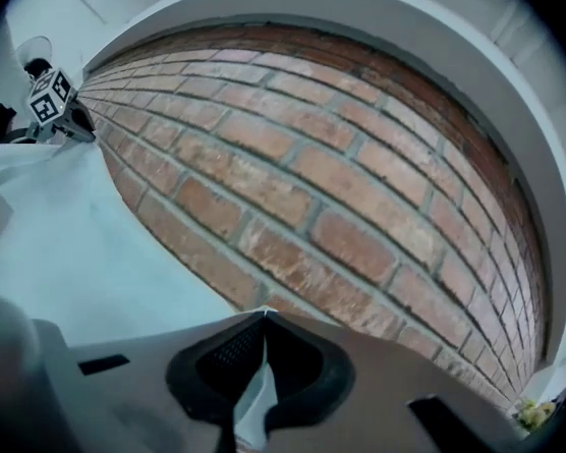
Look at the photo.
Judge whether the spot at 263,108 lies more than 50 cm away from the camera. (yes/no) no
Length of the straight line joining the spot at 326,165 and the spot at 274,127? 9 cm
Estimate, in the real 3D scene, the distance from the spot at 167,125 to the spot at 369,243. 37 cm
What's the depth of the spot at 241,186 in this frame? 18 cm
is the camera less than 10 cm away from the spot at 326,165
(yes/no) no
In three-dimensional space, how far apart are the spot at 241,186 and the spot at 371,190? 16 cm
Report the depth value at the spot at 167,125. 21 cm
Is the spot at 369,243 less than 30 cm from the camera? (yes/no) yes
